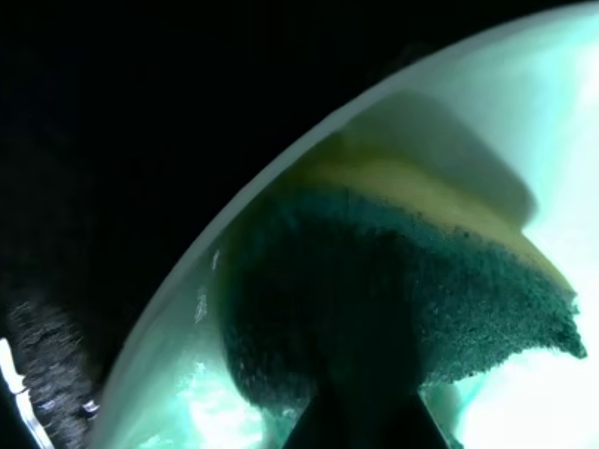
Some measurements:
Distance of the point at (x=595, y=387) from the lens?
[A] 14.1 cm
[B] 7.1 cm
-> [A] 14.1 cm
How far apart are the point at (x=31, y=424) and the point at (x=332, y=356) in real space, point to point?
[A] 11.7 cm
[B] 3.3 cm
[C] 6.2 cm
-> [C] 6.2 cm
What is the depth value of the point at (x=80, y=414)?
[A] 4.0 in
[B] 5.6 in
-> [A] 4.0 in
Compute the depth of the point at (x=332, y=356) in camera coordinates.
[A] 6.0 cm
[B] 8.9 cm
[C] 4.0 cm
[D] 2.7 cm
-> [B] 8.9 cm
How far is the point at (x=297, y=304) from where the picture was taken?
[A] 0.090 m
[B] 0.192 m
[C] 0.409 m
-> [A] 0.090 m
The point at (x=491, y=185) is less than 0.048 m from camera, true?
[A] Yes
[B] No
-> [B] No
